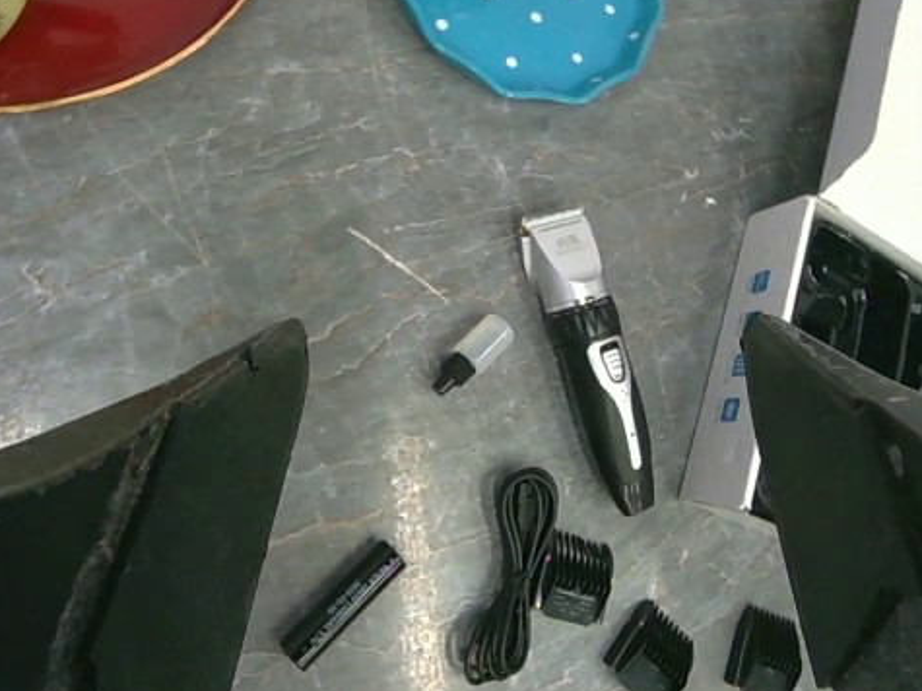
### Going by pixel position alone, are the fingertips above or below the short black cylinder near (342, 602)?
above

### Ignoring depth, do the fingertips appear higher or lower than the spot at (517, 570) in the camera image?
higher

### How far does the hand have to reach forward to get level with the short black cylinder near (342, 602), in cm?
1.7

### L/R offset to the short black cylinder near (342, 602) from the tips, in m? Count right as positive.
-0.090

